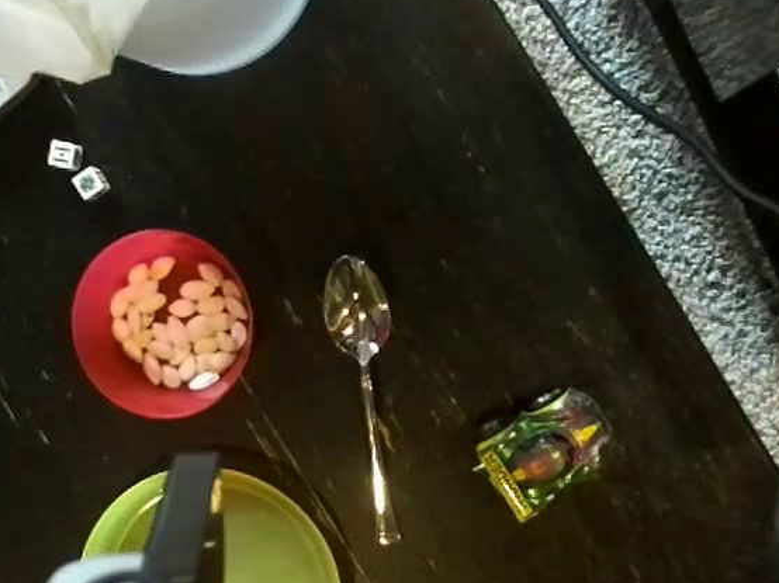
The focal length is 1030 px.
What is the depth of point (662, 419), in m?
0.656
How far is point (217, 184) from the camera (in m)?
0.700
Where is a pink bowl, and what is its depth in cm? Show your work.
Location: (117, 378)
Edges: (162, 229), (162, 419)
Apparent size = 419 - 229 = 190 px
Actual size: about 13.1 cm
Distance = focal length * actual size / apparent size = 1030 * 13.1 / 190 = 71.0 cm
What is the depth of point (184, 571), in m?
0.126
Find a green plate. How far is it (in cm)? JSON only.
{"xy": [280, 578], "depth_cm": 71.8}
